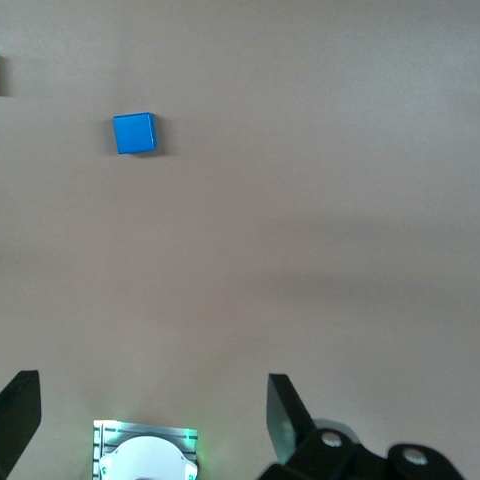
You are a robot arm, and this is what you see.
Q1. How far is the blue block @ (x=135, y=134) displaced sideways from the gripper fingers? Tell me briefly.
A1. It's 50 millimetres left.

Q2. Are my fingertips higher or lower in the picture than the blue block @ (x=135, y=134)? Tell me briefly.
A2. The fingertips are lower in the picture.

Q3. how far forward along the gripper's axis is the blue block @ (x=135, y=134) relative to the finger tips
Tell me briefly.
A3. 375 millimetres ahead.

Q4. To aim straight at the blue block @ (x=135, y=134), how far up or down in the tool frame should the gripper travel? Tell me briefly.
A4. Should be 161 millimetres up.

